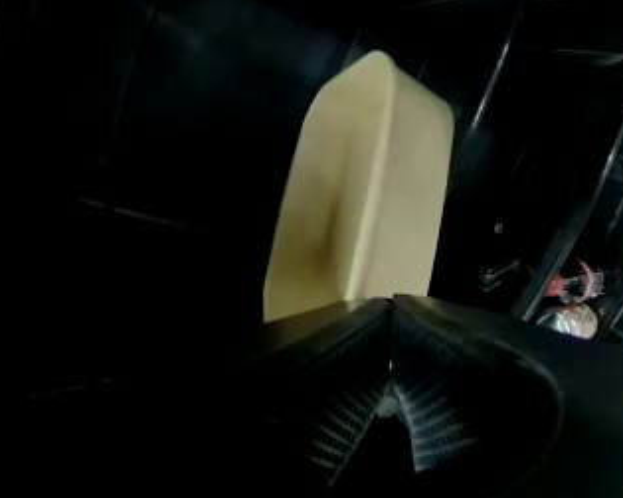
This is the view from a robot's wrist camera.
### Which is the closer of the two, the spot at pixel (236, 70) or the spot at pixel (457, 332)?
the spot at pixel (457, 332)

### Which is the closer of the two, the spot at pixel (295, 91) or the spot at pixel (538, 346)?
the spot at pixel (538, 346)

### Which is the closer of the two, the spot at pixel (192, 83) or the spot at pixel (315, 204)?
the spot at pixel (315, 204)

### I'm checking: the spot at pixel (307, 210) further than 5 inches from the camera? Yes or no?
yes

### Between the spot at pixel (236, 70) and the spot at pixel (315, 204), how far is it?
~8.1 inches

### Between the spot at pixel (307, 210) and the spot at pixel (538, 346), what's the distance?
~5.7 inches

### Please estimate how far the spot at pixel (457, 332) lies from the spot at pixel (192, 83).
~12.9 inches

